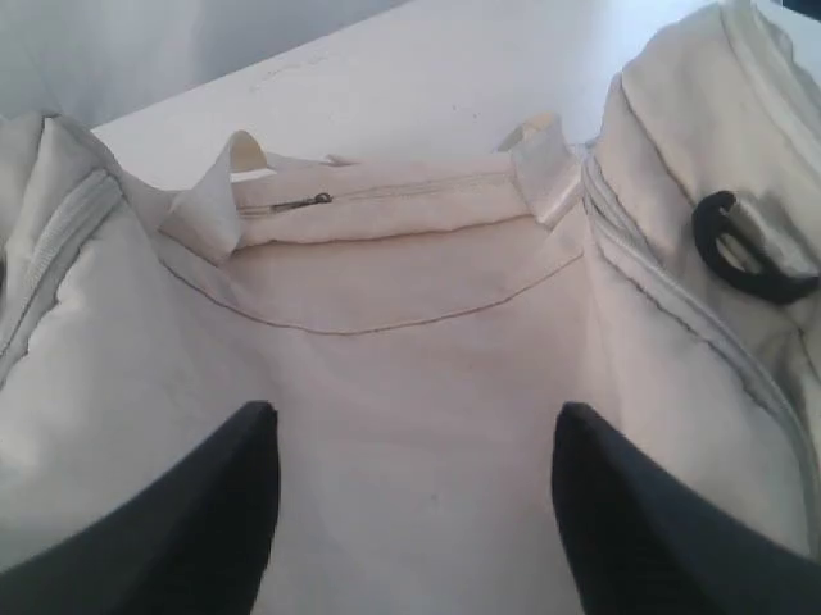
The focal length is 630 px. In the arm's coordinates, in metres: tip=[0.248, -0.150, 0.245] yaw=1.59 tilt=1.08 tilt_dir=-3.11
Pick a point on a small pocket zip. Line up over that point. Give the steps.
Small pocket zip: pixel (385, 192)
Where the gripper would land: below the picture
Error right in the picture: about -0.021 m
Error up in the picture: about 0.251 m
Picture right, in the arm's axes = (cos(yaw), sin(yaw)) = (cos(1.59), sin(1.59)) = (-0.019, 1.000)
Picture up, in the arm's axes = (-sin(yaw), cos(yaw)) = (-1.000, -0.019)
Move = error right * picture right + error up * picture up = -0.021 * (-0.019, 1.000) + 0.251 * (-1.000, -0.019) = (-0.251, -0.026) m
Goal = tip + move = (0.248, -0.150) + (-0.251, -0.026) = (-0.003, -0.176) m
Distance to move = sqrt((-0.251)^2 + (-0.026)^2) = 0.252 m
Lined up before the move (within 0.02 m)? 0.252 >= 0.02, so no
